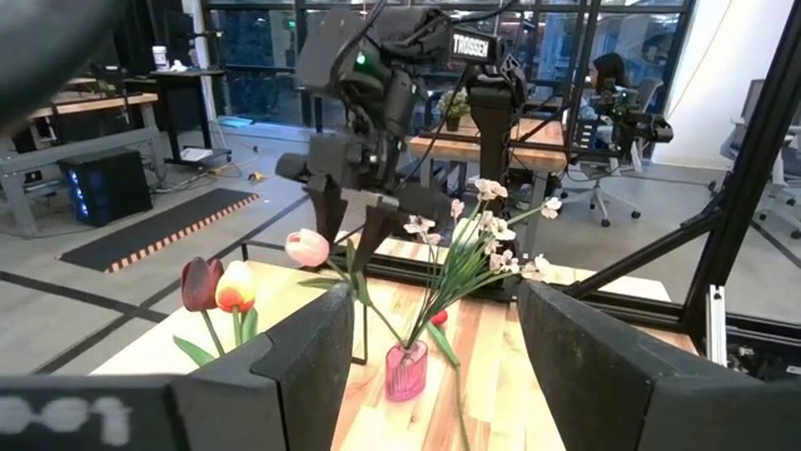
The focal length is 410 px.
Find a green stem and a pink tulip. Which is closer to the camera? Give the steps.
Green stem: pixel (209, 326), depth ≈ 34.5 cm
Pink tulip: pixel (307, 248), depth ≈ 39.6 cm
Compare the depths: 34.5 < 39.6
Closer: green stem
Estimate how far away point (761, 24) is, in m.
3.564
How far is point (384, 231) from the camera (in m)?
0.403
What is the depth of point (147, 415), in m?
0.035
